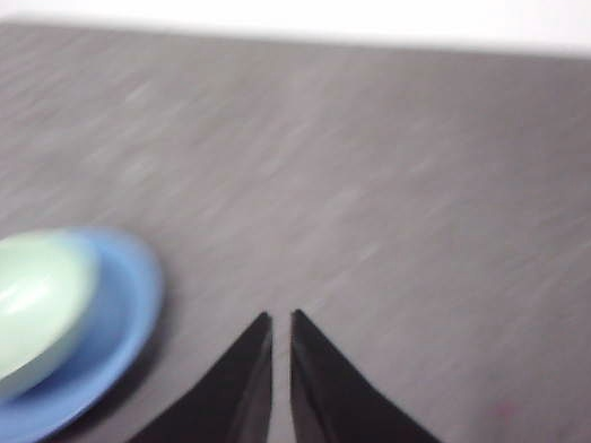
Of the two, point [167, 420] and point [37, 411], the one nearest the camera is point [167, 420].
Along the camera's viewing axis, the bowl at pixel [0, 311] is 42.6cm out.
The camera sees point [163, 113] at a depth of 67.2cm.
Judging by eye, point [79, 146] is 62.8cm from the camera.
Of point [284, 156] and point [523, 16], the shallower in depth is point [284, 156].
